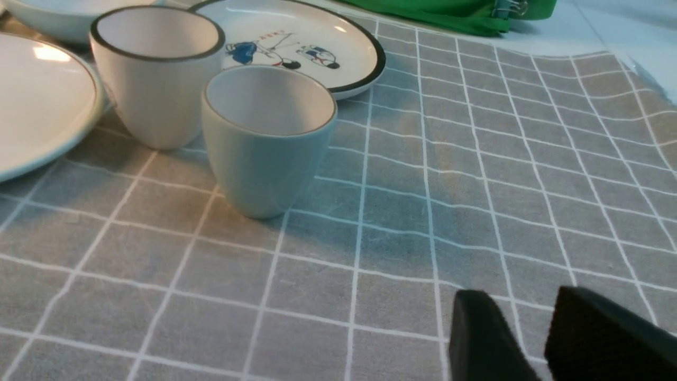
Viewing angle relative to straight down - 49 degrees
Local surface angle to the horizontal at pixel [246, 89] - 77 degrees
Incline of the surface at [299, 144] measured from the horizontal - 86 degrees
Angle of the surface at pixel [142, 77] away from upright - 8 degrees
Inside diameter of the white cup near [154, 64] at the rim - 67 mm
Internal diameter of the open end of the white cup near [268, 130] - 68 mm
